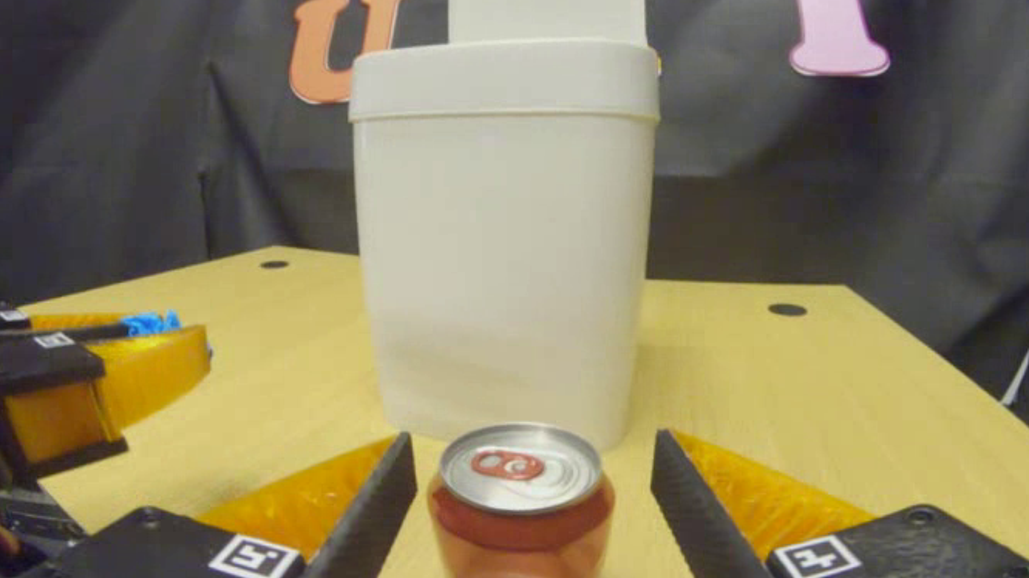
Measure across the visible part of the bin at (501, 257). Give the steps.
Physical size ≈ 18.5 cm
Edge pixels: (354, 187), (651, 187)
Size in the image = 651 − 354 = 297 px
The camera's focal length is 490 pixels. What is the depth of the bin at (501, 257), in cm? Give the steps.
Distance from the camera = focal length × physical size / size in the image = 490 × 18.5 / 297 = 30.5 cm
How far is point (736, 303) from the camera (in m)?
0.632
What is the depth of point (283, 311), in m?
0.584
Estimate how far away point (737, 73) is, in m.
0.677
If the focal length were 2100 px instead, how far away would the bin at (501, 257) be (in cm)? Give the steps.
Distance from the camera = focal length × physical size / size in the image = 2100 × 18.5 / 297 = 130.8 cm
